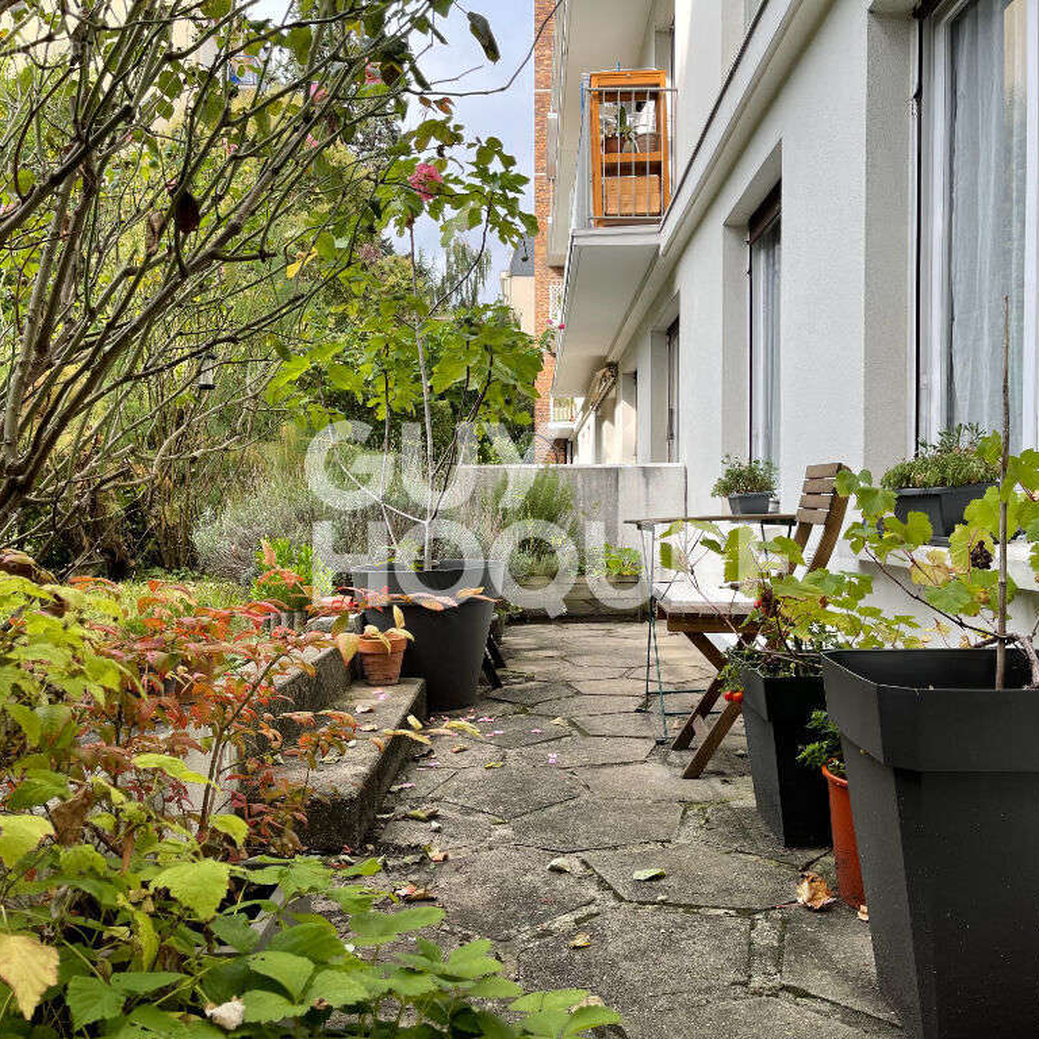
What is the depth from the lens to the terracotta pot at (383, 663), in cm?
410.5
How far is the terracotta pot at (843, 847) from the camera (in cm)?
220.1
